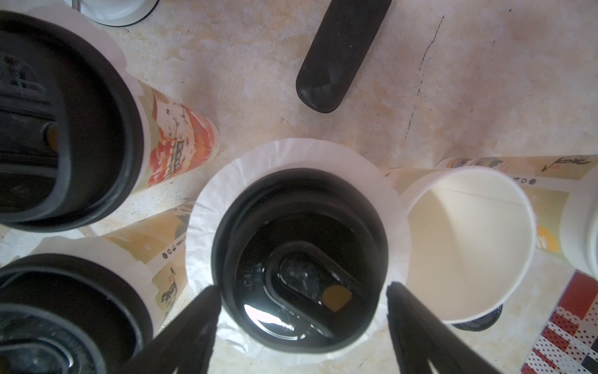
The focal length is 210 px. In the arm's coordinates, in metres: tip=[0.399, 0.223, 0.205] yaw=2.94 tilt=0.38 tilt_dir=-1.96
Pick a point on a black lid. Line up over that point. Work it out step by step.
Black lid: pixel (299, 256)
Where the gripper would land: (302, 303)
Gap right in the picture ≈ -0.002 m
Gap up in the picture ≈ 0.021 m
Picture right, in the arm's axes = (cos(yaw), sin(yaw)) = (cos(2.94), sin(2.94)) = (-0.980, 0.200)
Picture up, in the arm's axes = (-sin(yaw), cos(yaw)) = (-0.200, -0.980)
Move = gap right × picture right + gap up × picture up = -0.002 × (-0.980, 0.200) + 0.021 × (-0.200, -0.980) = (-0.002, -0.021) m
New position = tip + move = (0.399, 0.223) + (-0.002, -0.021) = (0.397, 0.202) m
Length of the move = √((-0.002)² + (-0.021)²) = 0.021 m
Lined up already (within 0.02 m)? 0.021 ≥ 0.02, so no
